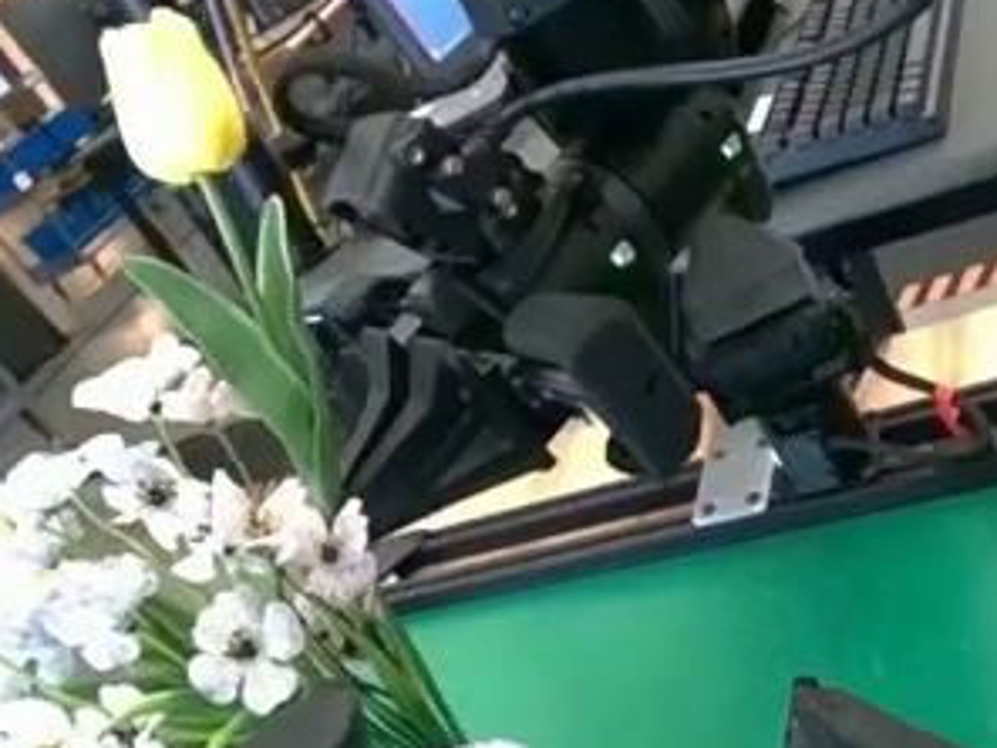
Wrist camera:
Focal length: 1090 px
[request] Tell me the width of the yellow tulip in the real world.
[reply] Close to 3.5 centimeters.
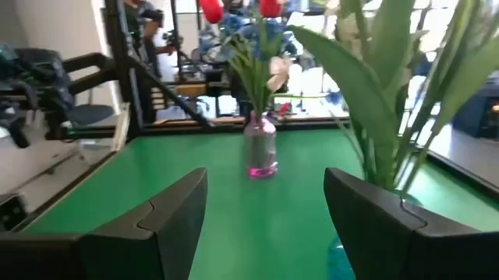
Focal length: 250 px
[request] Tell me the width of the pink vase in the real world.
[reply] Close to 5.8 centimeters.
